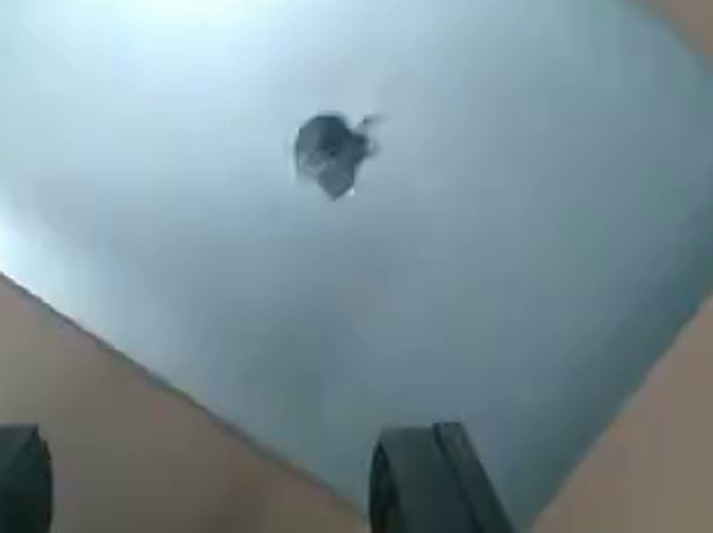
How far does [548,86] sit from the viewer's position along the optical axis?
1.084 ft

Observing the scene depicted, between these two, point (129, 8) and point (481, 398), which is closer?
point (129, 8)

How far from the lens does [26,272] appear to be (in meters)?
0.32

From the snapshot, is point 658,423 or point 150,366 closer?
point 150,366

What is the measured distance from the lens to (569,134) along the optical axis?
1.103ft

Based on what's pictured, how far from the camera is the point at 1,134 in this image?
30.2 cm

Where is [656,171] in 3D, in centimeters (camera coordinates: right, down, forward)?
(11.2, -3.7, 34.6)

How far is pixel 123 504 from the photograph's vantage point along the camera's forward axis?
346mm

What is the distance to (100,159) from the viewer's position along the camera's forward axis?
0.31 m

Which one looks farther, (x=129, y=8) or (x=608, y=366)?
(x=608, y=366)

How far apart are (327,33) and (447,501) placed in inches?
8.80

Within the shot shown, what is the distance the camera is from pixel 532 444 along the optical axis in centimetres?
36.5

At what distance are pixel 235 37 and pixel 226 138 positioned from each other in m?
0.04

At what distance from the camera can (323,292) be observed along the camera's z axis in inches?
13.23

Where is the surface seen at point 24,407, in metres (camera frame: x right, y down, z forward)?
(-0.125, 0.053, 0.331)

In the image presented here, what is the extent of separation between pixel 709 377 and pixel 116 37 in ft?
0.87

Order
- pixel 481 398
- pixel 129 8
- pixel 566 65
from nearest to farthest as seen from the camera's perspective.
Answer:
pixel 129 8
pixel 566 65
pixel 481 398

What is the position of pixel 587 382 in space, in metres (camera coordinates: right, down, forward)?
(0.089, 0.044, 0.362)

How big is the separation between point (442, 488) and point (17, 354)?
243mm

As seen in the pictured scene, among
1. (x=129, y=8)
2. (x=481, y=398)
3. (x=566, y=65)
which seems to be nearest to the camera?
(x=129, y=8)

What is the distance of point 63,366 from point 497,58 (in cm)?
19.7

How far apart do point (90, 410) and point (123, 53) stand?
0.14m

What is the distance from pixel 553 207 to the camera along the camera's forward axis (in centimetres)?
34.2
